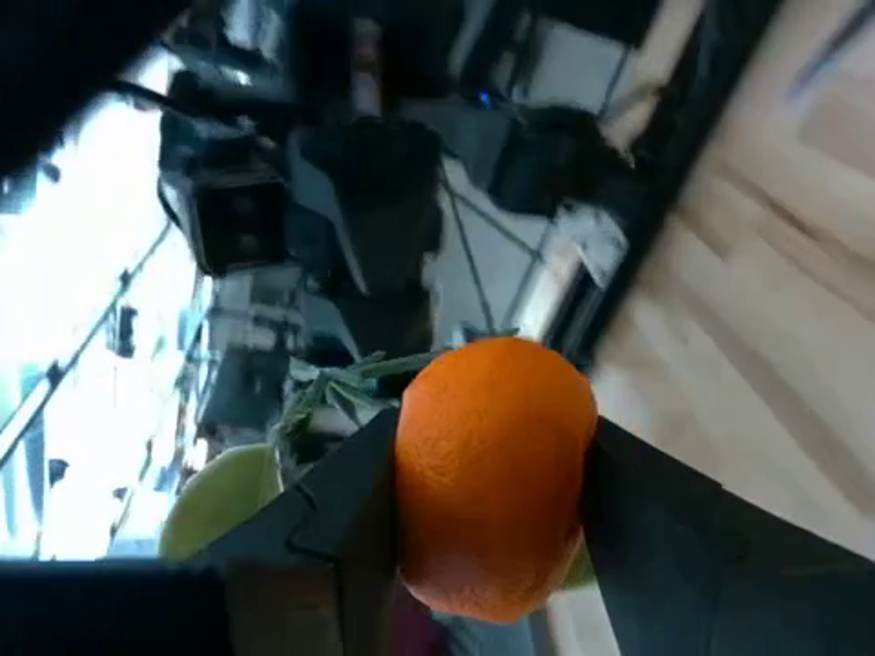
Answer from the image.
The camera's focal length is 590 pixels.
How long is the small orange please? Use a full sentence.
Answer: End to end, the small orange spans about 4.2cm.
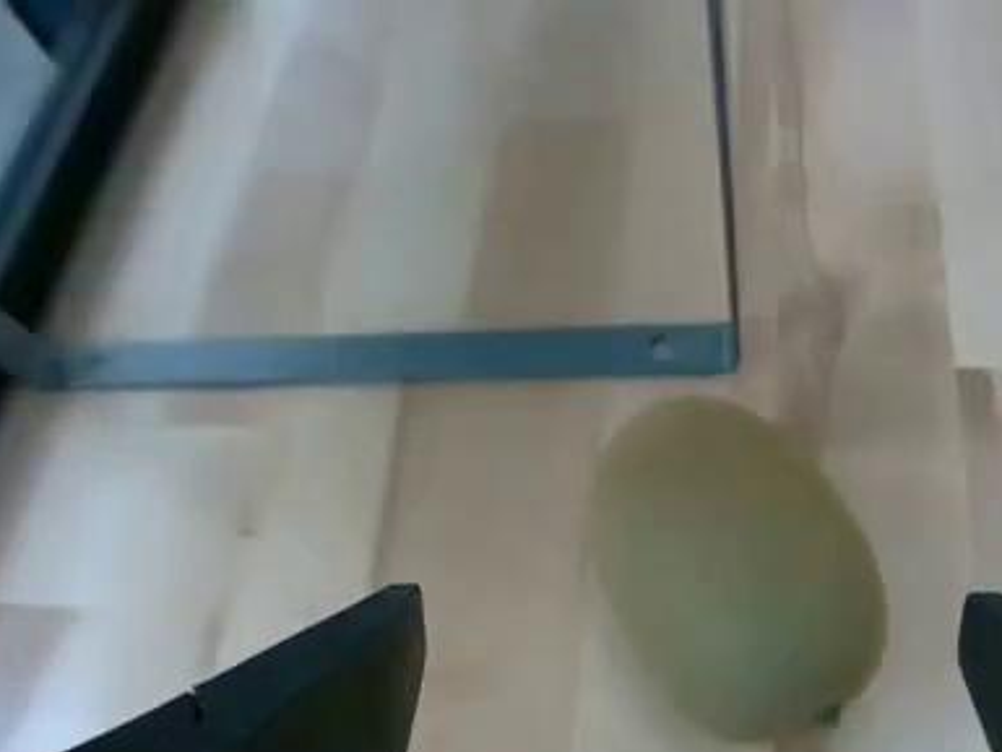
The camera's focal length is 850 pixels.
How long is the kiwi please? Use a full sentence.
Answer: End to end, the kiwi spans about 7.1cm.
